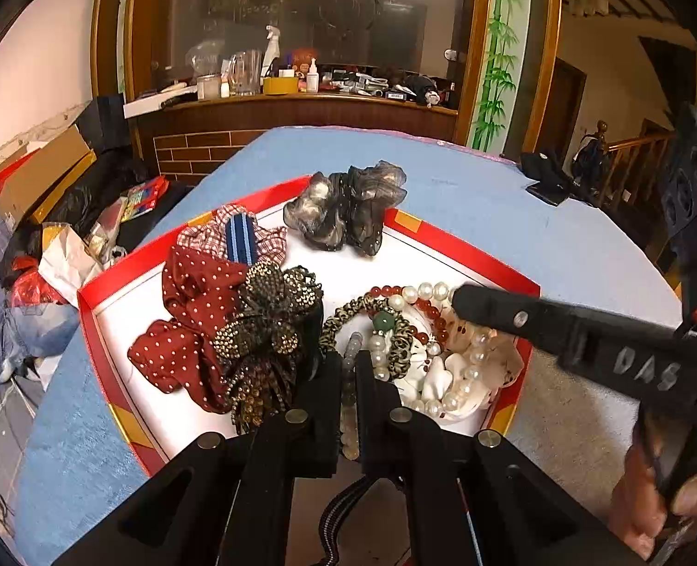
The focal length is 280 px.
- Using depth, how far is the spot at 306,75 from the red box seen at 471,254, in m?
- Somewhere around 0.811 metres.
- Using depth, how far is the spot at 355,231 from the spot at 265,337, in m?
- Somewhere around 0.123 metres.
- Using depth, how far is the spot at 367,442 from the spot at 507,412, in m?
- Somewhere around 0.098 metres.
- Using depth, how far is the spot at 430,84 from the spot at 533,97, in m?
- Somewhere around 0.364 metres.
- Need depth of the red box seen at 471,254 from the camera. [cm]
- About 23.5 centimetres from the camera.
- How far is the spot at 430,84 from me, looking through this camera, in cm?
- It's 70.6 centimetres away.
